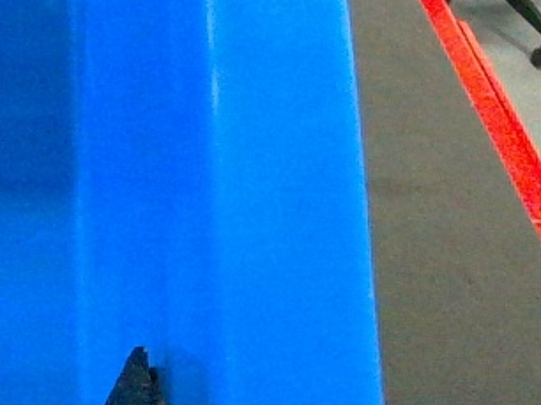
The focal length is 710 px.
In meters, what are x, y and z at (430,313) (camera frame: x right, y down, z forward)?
(0.105, 0.075, 0.492)

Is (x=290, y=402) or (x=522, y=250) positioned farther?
(x=522, y=250)

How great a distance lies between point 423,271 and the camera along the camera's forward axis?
514 millimetres

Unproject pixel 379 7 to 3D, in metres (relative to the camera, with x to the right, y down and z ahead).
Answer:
(0.087, -0.160, 0.598)

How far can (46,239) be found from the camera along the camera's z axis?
8.42 inches

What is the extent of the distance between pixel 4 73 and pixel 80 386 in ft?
0.337

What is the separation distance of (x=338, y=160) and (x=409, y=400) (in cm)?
39.9

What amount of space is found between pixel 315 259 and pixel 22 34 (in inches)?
7.56

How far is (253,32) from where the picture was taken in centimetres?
7.0

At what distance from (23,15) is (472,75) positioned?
431 mm

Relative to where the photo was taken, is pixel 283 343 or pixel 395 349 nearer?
pixel 283 343

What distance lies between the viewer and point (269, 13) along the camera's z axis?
0.071 m

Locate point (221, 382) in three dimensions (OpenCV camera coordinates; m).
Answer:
(-0.005, 0.017, 0.067)

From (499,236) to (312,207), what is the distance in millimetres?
484

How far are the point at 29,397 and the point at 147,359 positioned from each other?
13.0 centimetres

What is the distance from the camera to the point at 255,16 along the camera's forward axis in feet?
0.231

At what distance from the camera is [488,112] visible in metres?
0.571

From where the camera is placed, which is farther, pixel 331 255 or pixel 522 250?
pixel 522 250

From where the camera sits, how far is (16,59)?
0.225 meters

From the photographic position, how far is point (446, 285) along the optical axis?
0.513 metres

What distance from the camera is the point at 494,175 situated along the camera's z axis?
0.530 metres
